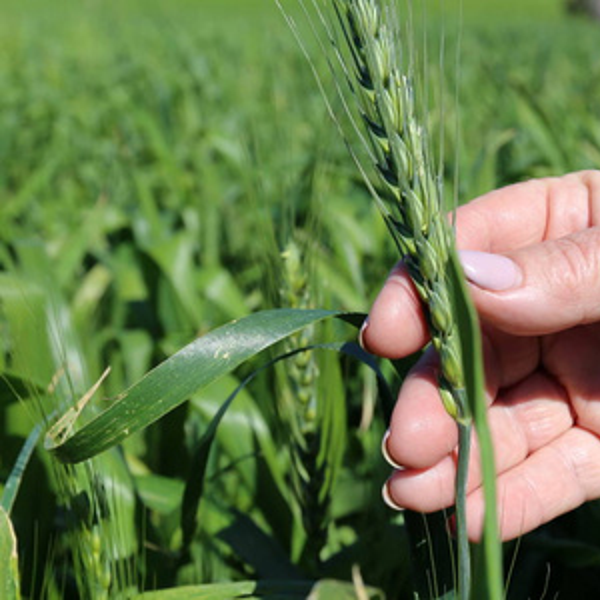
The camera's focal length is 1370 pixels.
Operator: What depth does the camera see the blade of grass at (179, 381) at? Roughly is fine. Write numbers in words.
Robot: twenty-eight centimetres
